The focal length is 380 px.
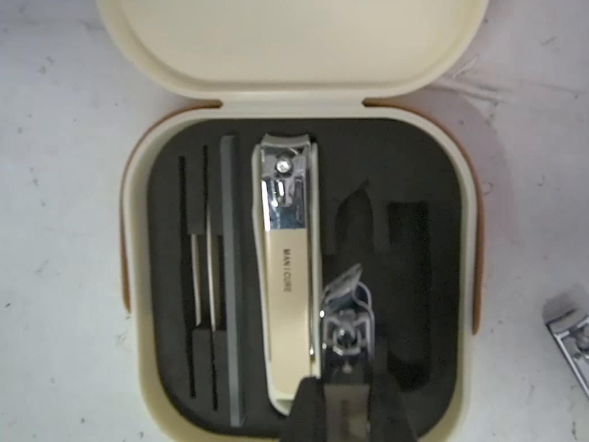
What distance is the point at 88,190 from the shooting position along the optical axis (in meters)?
0.150

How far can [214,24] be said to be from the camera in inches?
4.36

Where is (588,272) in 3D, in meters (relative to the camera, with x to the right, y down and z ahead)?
(0.098, 0.016, 0.118)

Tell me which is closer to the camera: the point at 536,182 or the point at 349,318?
the point at 349,318

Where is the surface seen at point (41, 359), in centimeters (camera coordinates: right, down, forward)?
(-9.6, 4.9, 16.8)

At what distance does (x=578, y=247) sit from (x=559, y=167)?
26 millimetres

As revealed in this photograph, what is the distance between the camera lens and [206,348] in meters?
0.136

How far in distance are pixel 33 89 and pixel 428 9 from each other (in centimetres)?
13.9

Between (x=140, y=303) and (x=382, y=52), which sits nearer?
(x=382, y=52)

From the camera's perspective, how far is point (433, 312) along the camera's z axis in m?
0.117

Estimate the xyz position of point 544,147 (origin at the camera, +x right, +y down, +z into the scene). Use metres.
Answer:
(0.081, -0.022, 0.113)

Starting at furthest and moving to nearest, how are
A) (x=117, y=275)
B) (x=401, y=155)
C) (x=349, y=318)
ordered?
(x=117, y=275) > (x=401, y=155) > (x=349, y=318)

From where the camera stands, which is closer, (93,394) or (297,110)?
(297,110)

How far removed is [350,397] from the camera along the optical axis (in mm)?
87

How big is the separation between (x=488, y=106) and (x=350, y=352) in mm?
83

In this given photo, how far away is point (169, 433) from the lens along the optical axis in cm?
13.9

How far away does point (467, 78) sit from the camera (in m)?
0.114

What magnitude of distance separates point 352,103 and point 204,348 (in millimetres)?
89

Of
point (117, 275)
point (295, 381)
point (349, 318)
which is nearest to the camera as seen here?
point (349, 318)

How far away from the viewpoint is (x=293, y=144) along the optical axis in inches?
4.44

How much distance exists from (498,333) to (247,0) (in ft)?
0.420

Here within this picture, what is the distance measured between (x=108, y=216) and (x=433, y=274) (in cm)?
11.6

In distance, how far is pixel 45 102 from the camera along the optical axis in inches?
5.79
